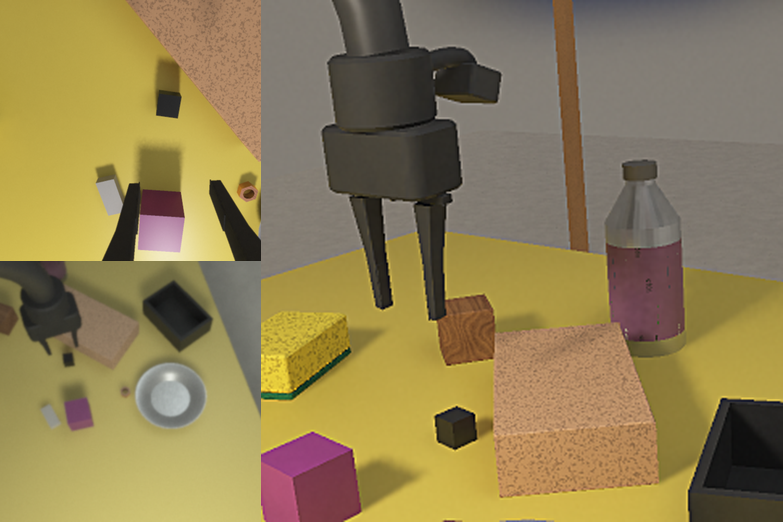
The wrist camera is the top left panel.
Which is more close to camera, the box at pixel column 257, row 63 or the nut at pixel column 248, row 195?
the box
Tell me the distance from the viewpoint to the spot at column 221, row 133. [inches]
9.8 in
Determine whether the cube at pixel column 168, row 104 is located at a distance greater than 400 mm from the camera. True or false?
false
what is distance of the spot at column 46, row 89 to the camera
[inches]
10.1 in
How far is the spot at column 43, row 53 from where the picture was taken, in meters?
0.245 m
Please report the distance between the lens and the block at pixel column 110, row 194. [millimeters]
277 mm
